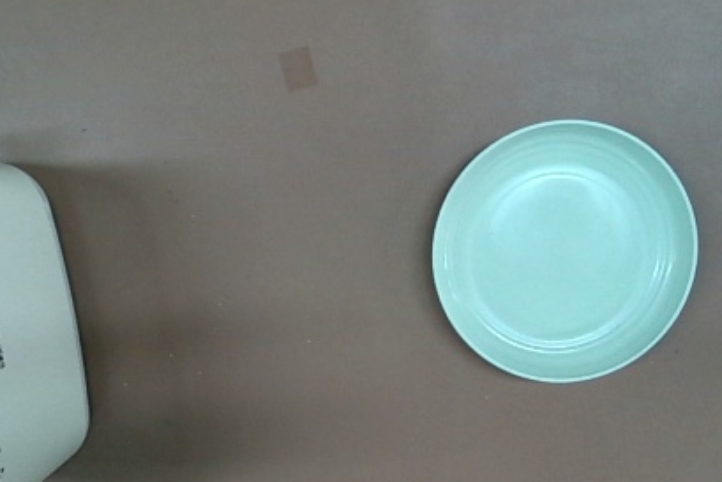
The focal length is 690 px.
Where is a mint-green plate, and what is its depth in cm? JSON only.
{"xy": [564, 242], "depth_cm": 53.2}
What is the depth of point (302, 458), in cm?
57.6
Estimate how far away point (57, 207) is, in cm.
54.9
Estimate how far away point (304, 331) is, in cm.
55.8
